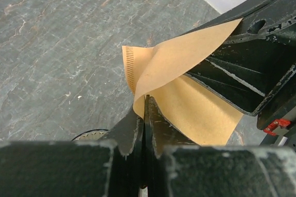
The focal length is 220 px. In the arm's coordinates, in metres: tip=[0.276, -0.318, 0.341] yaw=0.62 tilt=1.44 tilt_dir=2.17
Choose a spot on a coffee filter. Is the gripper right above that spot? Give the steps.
Coffee filter: at (184, 68)
Spot straight below the gripper: (145, 101)
Error right in the image ≈ 0.014 m
Error up in the image ≈ 0.005 m
Image right, in the arm's axes = (cos(yaw), sin(yaw)) = (cos(0.62), sin(0.62)) = (0.814, 0.581)
Image up, in the arm's axes = (-sin(yaw), cos(yaw)) = (-0.581, 0.814)
Move = error right · image right + error up · image up = 0.014 · (0.814, 0.581) + 0.005 · (-0.581, 0.814) = (0.008, 0.012) m
Target = tip + move = (0.276, -0.318) + (0.008, 0.012) = (0.284, -0.306) m
Distance to move = √(0.008² + 0.012²) = 0.014 m
Lined up (within 0.02 m)? 0.014 < 0.02, so yes
